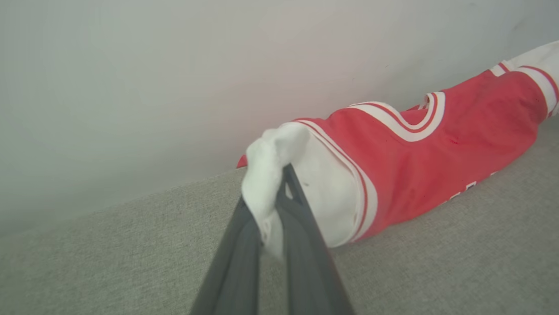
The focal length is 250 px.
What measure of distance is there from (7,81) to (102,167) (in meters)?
0.139

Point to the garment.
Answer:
[441,157]

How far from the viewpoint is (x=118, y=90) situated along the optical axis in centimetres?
28.0

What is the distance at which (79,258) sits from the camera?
165 millimetres

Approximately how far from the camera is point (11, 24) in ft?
0.693

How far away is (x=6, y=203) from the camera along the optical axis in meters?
0.321

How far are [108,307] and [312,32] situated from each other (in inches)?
12.69

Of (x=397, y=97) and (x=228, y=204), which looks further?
(x=397, y=97)

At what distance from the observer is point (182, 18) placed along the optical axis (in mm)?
252

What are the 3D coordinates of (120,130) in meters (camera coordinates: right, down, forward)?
(-0.202, -0.035, 0.313)

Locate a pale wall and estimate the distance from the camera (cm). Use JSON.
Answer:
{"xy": [160, 75], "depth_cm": 28.3}

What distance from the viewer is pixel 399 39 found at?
1.137 ft

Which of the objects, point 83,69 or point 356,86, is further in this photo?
point 356,86

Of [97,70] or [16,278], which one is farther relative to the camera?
[97,70]

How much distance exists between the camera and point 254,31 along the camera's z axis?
28.2 cm

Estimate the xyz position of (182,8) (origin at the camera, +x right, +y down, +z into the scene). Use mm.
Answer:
(-100, -152, 247)

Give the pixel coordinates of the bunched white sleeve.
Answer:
(323, 197)

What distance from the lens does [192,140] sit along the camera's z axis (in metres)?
0.355

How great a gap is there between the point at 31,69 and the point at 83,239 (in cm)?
19.7

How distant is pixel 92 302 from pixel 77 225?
7.1 centimetres
